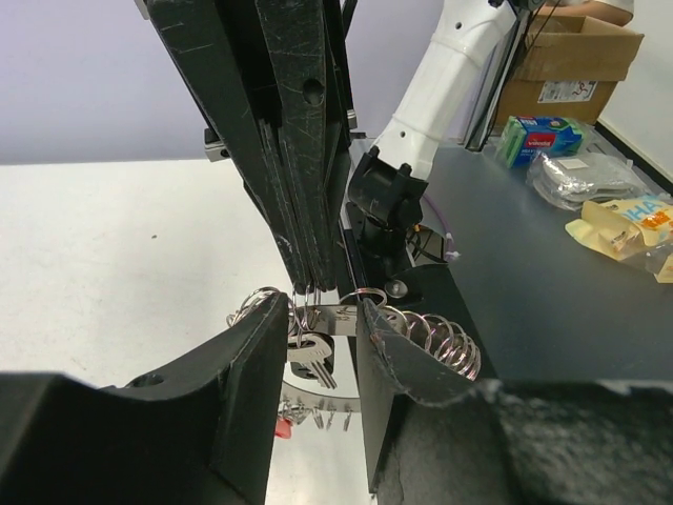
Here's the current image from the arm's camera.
Tell me if the tool tip is pointed at the small metal key @ 313,349 with no more than 2 inches of miss. Yes
